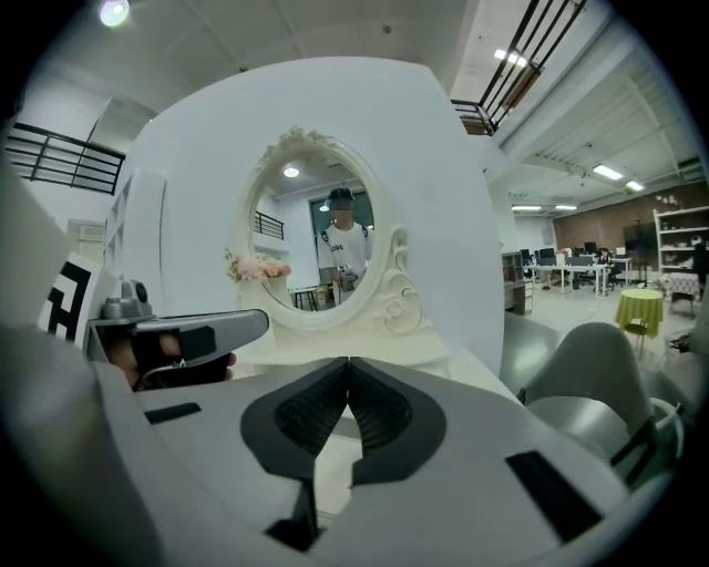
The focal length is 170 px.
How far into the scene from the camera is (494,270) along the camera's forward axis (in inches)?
17.78

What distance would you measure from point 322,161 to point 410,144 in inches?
11.85

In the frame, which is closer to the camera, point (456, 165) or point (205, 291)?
point (456, 165)

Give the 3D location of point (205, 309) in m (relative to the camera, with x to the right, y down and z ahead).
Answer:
(-0.668, 0.141, 0.612)

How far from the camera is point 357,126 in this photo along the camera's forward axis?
1.502 feet

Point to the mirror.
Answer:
[320, 249]

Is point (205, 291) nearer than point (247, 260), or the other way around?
point (247, 260)

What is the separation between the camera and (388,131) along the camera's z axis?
45.4cm

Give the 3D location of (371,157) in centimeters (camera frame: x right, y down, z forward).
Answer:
(6.2, -38.3, 46.1)

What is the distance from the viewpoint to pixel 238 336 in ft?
0.370

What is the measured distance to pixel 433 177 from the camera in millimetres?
453

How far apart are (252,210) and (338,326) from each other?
0.525m

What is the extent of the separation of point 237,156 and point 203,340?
822 mm

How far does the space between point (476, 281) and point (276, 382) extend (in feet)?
1.911

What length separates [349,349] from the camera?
0.458 m

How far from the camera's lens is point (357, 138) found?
46.0cm

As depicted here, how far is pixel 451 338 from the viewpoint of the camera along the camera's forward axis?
18.50 inches

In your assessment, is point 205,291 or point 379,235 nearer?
point 379,235
